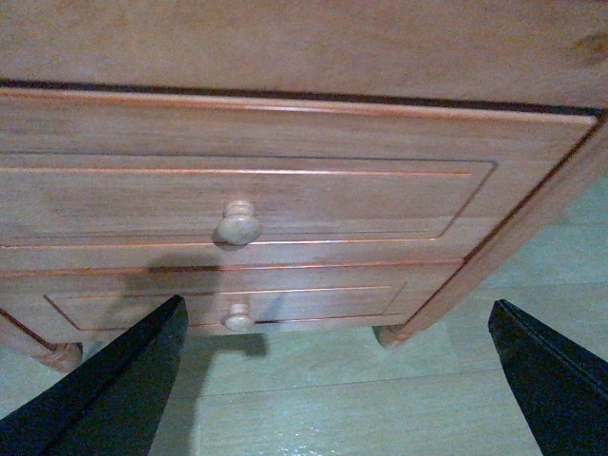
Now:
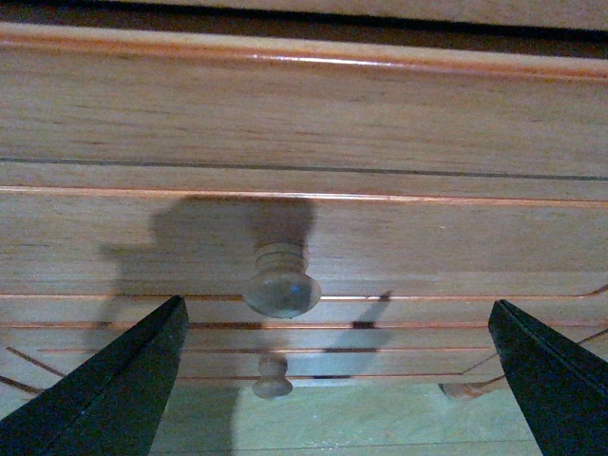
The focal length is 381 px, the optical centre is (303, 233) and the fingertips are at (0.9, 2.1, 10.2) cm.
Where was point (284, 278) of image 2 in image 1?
[238, 221]
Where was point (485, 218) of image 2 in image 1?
[350, 183]
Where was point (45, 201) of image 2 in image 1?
[107, 177]
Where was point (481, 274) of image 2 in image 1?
[361, 221]
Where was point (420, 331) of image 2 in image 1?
[336, 269]
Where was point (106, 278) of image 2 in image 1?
[134, 229]
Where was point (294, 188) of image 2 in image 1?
[244, 167]
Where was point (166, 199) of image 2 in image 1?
[175, 174]
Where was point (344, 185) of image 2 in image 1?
[270, 165]
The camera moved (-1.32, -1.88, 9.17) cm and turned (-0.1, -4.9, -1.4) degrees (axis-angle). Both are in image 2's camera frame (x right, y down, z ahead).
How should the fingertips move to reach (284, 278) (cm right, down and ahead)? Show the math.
In image 1: (238, 221)
Lens distortion: small
Without the rotation = (238, 221) rotated by (0.1, 4.9, 1.4) degrees = (271, 219)
Disparity in y = 219 − 278 = -59 px
Pixels from centre = 219 − 233 = -14 px
Depth = (focal length × move down − pixels from centre × move ahead) ÷ disparity = (381 × (-1.88) − (-14) × 9.17) ÷ (-59) = (-716.28 − (-128.38)) ÷ (-59) = -587.9 ÷ (-59) = 10.0 cm
Right of the camera = (x − centre x) × depth ÷ focal length = (284 − 303) × 10.0 ÷ 381 = -0.5 cm
Down from the camera = (y − centre y) × depth ÷ focal length = (278 − 233) × 10.0 ÷ 381 = 1.2 cm
Offset = (right, down, depth) − fingertips = (-0.5, 1.2, 10.0) − (0.9, 2.1, 10.2) = (-1.4, -0.9, -0.2) cm
Would closing now pinch that exact spot? yes
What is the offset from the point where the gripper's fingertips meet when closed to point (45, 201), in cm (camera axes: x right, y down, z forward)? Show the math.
In image 1: (107, 177)
Lens distortion: small
Without the rotation = (107, 177) rotated by (0.1, 4.9, 1.4) degrees = (148, 174)
Disparity in x = 148 − 45 = 103 px
Pixels from centre = 148 − 303 = -155 px
Depth = (focal length × move right − pixels from centre × move ahead) ÷ disparity = (381 × (-1.32) − (-155) × 9.17) ÷ 103 = (-502.92 − (-1421.35)) ÷ 103 = 918.43 ÷ 103 = 8.9 cm
Right of the camera = (x − centre x) × depth ÷ focal length = (45 − 303) × 8.9 ÷ 381 = -6.0 cm
Down from the camera = (y − centre y) × depth ÷ focal length = (201 − 233) × 8.9 ÷ 381 = -0.7 cm
Offset = (right, down, depth) − fingertips = (-6.0, -0.7, 8.9) − (0.9, 2.1, 10.2) = (-6.9, -2.8, -1.3) cm
Would closing now pinch that exact spot? no
